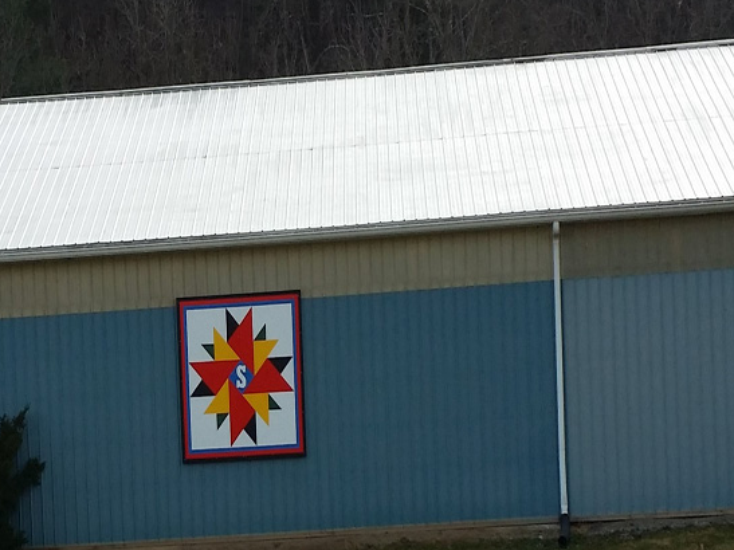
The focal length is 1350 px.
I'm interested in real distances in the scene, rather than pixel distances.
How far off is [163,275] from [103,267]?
636mm

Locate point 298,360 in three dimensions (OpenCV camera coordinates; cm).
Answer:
(-71, 88, 1387)

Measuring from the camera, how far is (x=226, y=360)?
45.4 feet

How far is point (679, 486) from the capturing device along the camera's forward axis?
13.8 m

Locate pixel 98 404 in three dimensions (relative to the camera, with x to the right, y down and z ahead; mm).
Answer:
(-2819, 1359, 13989)

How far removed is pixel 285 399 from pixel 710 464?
4.38 metres

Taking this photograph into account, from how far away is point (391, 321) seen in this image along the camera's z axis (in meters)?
13.9

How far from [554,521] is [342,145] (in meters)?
5.13

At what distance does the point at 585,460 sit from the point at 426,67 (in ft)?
21.2

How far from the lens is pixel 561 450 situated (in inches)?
541

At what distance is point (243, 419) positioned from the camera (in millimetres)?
13847

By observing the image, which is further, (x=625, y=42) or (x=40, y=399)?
(x=625, y=42)

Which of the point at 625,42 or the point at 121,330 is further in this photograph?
the point at 625,42

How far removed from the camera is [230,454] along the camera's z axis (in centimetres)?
1384

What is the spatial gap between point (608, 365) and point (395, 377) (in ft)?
7.11

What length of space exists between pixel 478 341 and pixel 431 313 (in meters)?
0.56

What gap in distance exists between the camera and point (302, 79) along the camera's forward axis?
1826 centimetres

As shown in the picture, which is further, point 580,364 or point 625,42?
point 625,42

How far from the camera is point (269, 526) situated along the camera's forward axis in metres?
13.9

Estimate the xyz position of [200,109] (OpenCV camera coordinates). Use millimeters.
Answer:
(-2174, -2165, 17583)

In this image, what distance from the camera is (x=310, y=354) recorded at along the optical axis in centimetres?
1390
